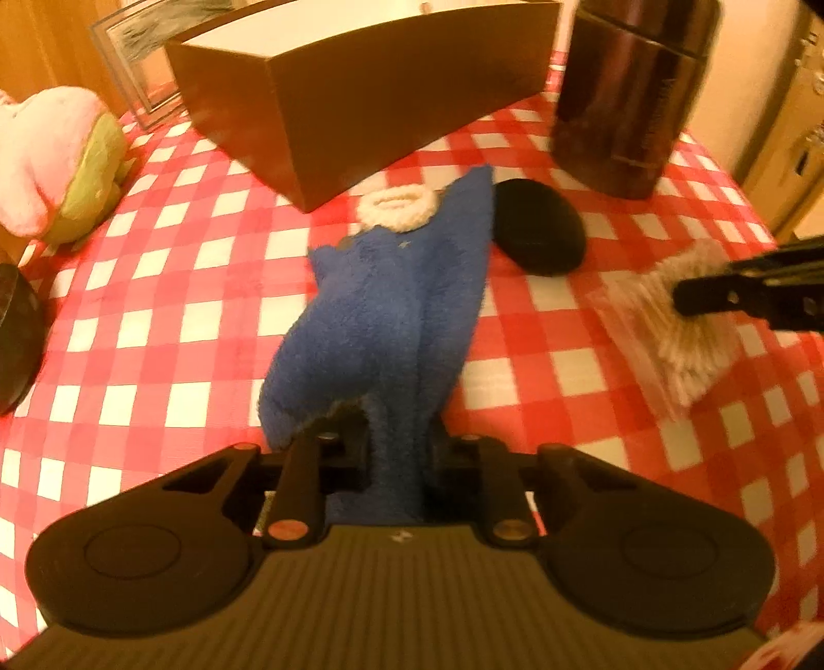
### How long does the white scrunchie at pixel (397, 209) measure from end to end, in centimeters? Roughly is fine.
The estimate for the length of the white scrunchie at pixel (397, 209) is 5 cm.

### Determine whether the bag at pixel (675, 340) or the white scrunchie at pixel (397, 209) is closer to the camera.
Comparing the bag at pixel (675, 340) and the white scrunchie at pixel (397, 209), the smaller distance from the camera belongs to the bag.

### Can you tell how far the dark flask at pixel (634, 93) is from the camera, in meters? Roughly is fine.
In this image, the depth of the dark flask at pixel (634, 93) is roughly 0.19 m.

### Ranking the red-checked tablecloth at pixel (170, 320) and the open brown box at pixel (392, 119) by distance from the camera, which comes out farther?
Measured from the camera, the farther of the red-checked tablecloth at pixel (170, 320) and the open brown box at pixel (392, 119) is the open brown box.

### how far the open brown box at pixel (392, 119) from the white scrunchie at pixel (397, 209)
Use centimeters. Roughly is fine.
Going straight from the open brown box at pixel (392, 119) to the white scrunchie at pixel (397, 209) covers 8 cm.

